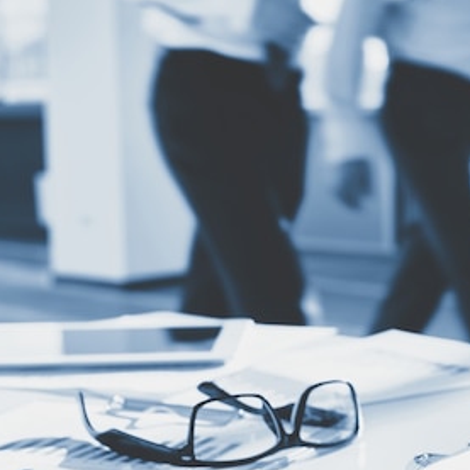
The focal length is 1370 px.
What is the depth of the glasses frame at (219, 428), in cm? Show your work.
Opposite edges: (84, 428), (360, 419)
Actual span ~ 18.9 cm
Apparent span = sqrt((360 - 84)**2 + (428 - 419)**2) = 276 px
Depth = focal length * actual span / apparent span = 1370 * 18.9 / 276 = 93.8 cm
